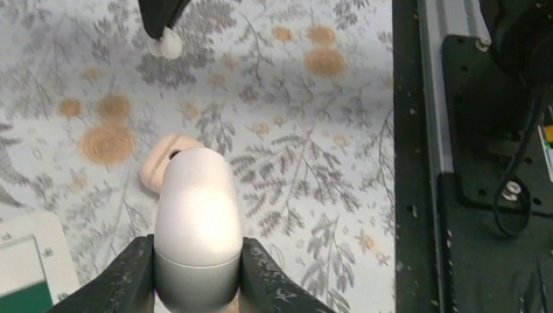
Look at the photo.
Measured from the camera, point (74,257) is 13.3 in away.
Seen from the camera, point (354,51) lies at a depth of 20.1 in.
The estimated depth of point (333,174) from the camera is 16.3 in.
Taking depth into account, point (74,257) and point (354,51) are 12.9 in apart.
